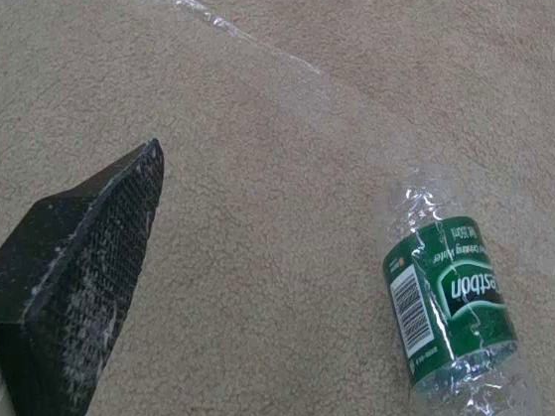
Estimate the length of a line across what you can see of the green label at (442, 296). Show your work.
True span ≈ 5.3 cm
Edge pixels: (395, 313), (494, 279)
Span in pixels = √((494 − 395)² + (313 − 279)²) = 105 px
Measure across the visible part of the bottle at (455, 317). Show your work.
True span ≈ 5.4 cm
Edge pixels: (400, 331), (504, 305)
Span in pixels = √((504 − 400)² + (331 − 305)²) = 107 px
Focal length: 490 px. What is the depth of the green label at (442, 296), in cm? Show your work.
Distance = focal length × true span ÷ span in pixels = 490 × 5.3 ÷ 105 = 24.7 cm
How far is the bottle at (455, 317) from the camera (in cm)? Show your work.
Distance = focal length × true span ÷ span in pixels = 490 × 5.4 ÷ 107 = 24.7 cm
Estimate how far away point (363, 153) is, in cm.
33.1
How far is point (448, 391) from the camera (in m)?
0.236
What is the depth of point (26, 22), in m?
0.332
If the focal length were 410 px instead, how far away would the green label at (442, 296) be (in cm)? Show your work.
Distance = focal length × true span ÷ span in pixels = 410 × 5.3 ÷ 105 = 20.7 cm
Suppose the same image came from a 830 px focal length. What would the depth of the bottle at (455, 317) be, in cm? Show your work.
Distance = focal length × true span ÷ span in pixels = 830 × 5.4 ÷ 107 = 41.9 cm
